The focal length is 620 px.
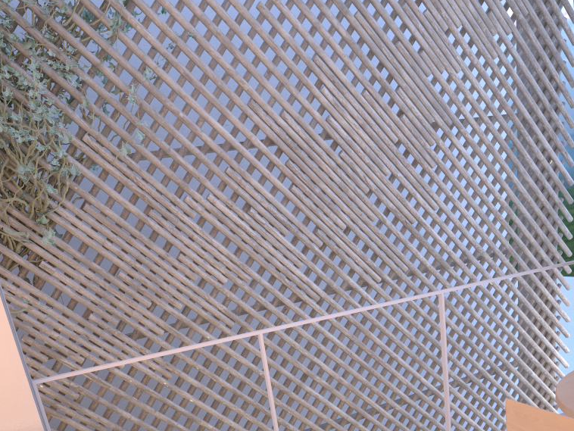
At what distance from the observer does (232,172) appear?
333 centimetres

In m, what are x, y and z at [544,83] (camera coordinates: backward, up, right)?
(-4.37, 0.74, 1.57)

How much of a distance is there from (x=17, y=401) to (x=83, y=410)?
167 centimetres

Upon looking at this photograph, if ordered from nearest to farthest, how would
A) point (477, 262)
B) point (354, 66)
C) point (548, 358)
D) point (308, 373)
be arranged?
point (308, 373)
point (354, 66)
point (477, 262)
point (548, 358)

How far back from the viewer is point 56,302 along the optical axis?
2880 millimetres

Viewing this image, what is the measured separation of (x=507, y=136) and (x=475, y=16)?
674 mm

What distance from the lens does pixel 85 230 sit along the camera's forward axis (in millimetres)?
2975

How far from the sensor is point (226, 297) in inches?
131

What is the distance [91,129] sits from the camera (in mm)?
3031

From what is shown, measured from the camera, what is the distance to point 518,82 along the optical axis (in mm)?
4251

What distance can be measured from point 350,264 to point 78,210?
1447 millimetres

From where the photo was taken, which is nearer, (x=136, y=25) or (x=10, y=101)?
(x=10, y=101)

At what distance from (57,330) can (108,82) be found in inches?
42.6

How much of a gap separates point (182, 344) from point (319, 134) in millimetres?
1326

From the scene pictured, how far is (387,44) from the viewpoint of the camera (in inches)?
150

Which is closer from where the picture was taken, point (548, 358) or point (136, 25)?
point (136, 25)

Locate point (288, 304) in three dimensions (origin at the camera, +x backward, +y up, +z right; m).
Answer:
(-3.43, -0.44, 0.01)

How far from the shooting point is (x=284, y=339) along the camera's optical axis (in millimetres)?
3411

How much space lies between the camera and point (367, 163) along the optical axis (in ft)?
12.2

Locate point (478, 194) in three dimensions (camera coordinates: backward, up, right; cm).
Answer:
(-410, 12, 116)

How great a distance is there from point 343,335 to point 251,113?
4.02ft

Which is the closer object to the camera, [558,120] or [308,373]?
[308,373]

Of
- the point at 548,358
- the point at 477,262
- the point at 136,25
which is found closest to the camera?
the point at 136,25
